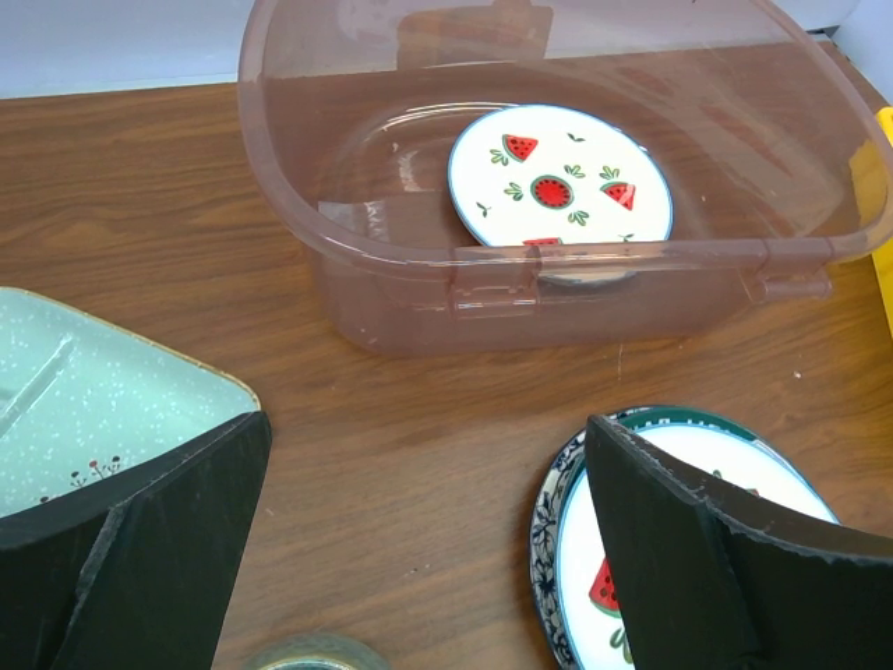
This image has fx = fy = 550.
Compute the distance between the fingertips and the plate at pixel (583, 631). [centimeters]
Distance is 21.3 cm.
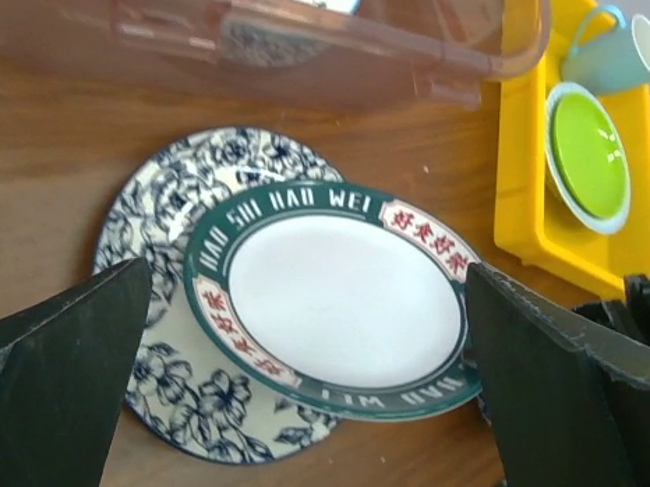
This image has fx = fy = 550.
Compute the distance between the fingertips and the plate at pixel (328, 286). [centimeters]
Distance is 19.9 cm.
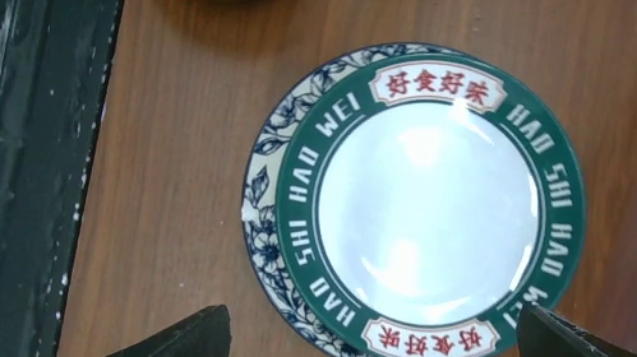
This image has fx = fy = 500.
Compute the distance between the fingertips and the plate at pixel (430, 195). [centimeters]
Distance is 19.7 cm.
